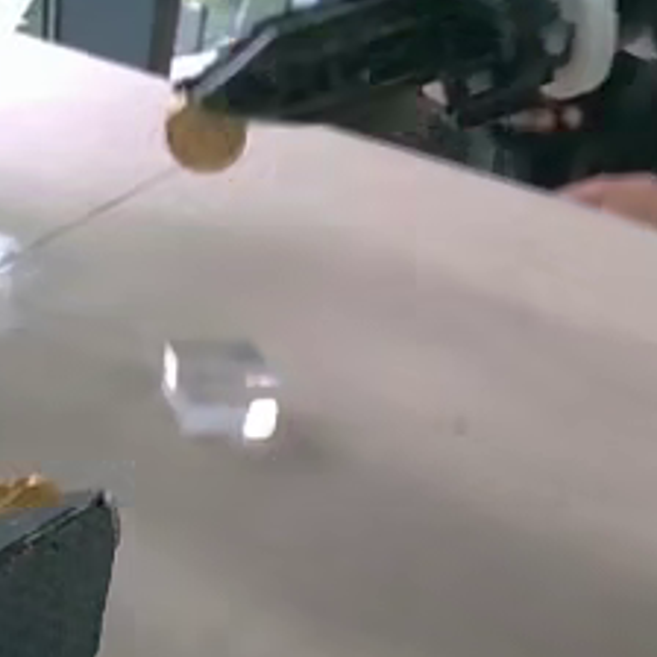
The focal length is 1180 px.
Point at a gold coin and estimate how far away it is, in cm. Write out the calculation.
Location: (203, 139)
Endpoints: (168, 129), (243, 154)
Size in pixels = √((243 - 168)² + (154 - 129)²) = 79 px
Physical size ≈ 2.3 cm
Depth = focal length × physical size / size in pixels = 1180 × 2.3 / 79 = 34.4 cm
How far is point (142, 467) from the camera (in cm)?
33.2
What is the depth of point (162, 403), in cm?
36.7
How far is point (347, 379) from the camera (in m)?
0.413
